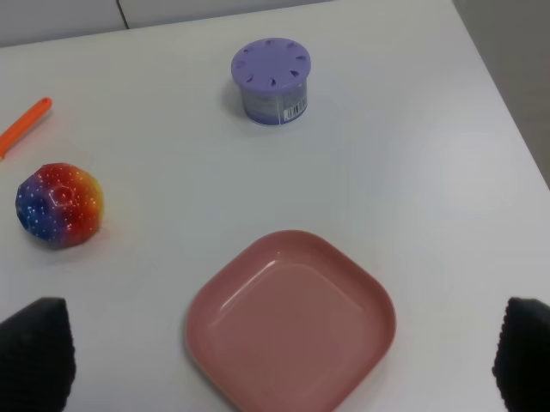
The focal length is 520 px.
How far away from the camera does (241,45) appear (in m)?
0.602

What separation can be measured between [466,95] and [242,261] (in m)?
0.286

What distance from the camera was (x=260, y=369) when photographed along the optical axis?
369mm

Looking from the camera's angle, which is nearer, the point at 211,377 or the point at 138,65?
the point at 211,377

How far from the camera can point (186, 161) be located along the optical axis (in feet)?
1.644

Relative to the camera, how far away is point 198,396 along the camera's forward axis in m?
0.365

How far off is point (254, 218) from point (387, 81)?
21.4 centimetres

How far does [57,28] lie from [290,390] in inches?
20.39

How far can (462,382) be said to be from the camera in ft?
1.161

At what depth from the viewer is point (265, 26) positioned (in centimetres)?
62.0

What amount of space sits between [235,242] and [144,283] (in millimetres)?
81

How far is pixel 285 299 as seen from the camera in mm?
400

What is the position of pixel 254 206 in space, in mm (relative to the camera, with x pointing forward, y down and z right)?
(460, -3, -16)

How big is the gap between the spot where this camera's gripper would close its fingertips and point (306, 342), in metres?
0.267

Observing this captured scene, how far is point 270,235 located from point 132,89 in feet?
0.872

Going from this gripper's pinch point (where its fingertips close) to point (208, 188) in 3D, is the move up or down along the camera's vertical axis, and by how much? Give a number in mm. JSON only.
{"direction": "up", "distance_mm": 50}

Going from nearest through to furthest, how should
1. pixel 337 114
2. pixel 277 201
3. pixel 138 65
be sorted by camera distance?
pixel 277 201 → pixel 337 114 → pixel 138 65

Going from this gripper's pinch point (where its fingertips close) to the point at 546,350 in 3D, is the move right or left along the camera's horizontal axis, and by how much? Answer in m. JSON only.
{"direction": "right", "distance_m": 0.049}

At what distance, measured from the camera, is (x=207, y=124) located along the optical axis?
529mm

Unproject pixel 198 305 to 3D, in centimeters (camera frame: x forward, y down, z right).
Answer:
(39.3, 7.3, -5.7)

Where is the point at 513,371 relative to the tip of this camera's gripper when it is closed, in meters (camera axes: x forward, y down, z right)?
(-0.005, 0.005, 0.048)

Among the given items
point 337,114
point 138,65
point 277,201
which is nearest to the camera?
point 277,201

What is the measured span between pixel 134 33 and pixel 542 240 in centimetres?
50.4

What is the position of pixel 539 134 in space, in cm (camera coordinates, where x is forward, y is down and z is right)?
(92.4, -13.3, 47.0)

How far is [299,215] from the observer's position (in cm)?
45.1

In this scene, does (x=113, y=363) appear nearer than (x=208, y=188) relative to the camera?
Yes

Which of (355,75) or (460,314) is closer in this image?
(460,314)
